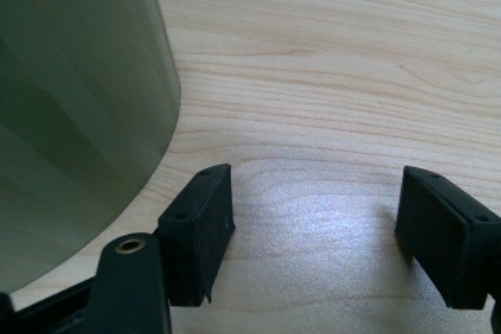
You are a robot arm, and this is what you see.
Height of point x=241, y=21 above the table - 0.000 meters
